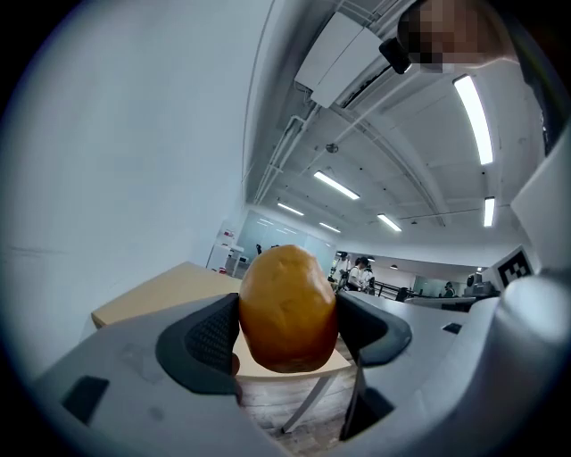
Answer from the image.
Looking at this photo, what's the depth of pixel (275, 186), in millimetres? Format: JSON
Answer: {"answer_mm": 5421}
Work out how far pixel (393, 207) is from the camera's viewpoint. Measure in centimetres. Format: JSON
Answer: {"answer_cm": 351.6}
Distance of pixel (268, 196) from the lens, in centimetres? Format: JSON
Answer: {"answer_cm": 539.3}
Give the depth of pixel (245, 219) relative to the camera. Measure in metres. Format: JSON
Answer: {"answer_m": 5.161}
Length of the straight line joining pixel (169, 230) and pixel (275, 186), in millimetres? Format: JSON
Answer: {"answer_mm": 5122}
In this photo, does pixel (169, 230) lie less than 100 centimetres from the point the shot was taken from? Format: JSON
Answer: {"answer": true}
